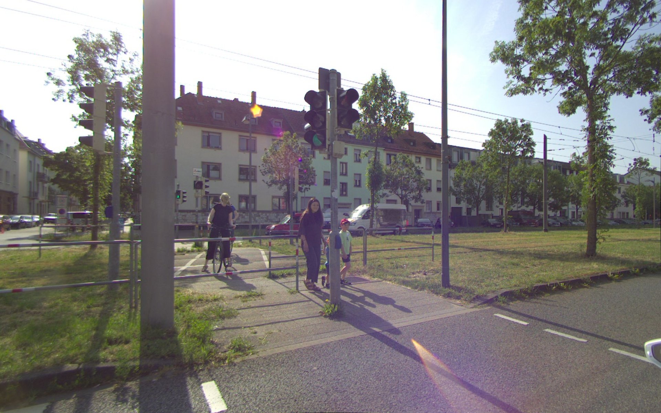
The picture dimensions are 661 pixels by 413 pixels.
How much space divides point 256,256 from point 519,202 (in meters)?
66.1

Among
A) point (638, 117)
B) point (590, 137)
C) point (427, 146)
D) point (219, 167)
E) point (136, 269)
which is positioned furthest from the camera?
point (427, 146)

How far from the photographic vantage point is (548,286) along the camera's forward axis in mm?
6531

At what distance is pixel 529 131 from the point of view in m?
26.6

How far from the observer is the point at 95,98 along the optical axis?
5623 millimetres

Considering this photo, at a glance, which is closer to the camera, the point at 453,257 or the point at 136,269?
the point at 136,269

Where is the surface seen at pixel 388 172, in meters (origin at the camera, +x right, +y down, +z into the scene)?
(5.82, -3.67, 35.65)

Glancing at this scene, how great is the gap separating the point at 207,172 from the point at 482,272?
1285 inches

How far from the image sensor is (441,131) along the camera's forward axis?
633 centimetres

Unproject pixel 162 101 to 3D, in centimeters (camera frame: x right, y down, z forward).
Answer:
(-198, -120, 393)

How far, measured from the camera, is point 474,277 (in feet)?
22.6

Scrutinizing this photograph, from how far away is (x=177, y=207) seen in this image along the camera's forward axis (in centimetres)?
3346

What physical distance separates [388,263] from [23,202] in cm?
6708

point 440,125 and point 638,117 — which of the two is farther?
point 638,117

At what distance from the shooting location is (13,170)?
1886 inches

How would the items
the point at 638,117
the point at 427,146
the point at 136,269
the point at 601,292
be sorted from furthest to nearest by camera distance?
1. the point at 427,146
2. the point at 638,117
3. the point at 136,269
4. the point at 601,292

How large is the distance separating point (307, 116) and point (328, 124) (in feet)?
1.07

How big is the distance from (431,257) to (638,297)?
15.6 feet

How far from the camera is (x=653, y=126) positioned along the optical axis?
1839 centimetres

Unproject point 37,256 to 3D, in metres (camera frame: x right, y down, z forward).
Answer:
(-8.61, 1.33, 9.88)

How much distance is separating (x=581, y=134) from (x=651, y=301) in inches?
245

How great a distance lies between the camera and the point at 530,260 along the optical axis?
939 cm

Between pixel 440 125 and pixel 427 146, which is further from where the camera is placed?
pixel 427 146
